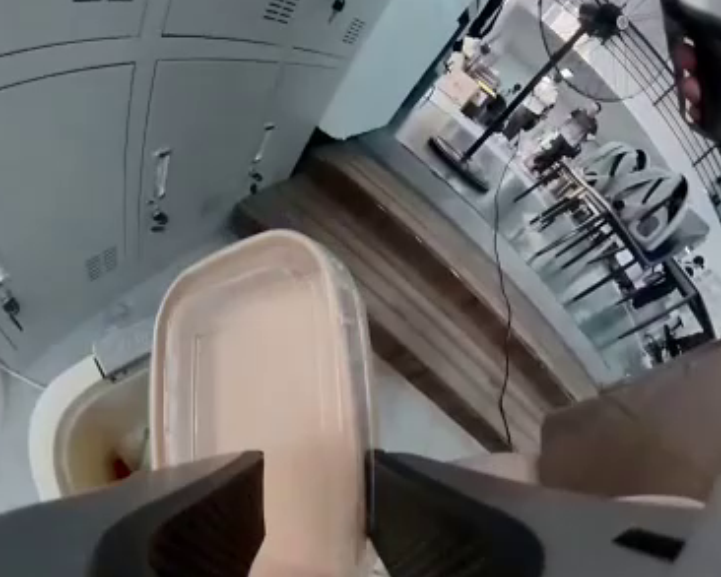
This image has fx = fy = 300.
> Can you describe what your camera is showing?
My gripper is holding a beige plastic container near an open bin beside gray metal lockers, with wooden steps, a cable, a standing fan, chairs and people in the room beyond.
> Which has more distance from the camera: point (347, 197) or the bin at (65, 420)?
point (347, 197)
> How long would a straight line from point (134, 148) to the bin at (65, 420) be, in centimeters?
37.9
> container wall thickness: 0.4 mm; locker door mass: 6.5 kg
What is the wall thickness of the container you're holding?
The container's wall thickness is 0.4 mm.
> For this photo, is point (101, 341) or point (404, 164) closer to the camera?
point (101, 341)
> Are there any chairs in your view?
Yes, there are some chairs in the background on the right.
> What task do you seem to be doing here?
I seem to be holding an empty food container over an open bin, probably to throw it away.
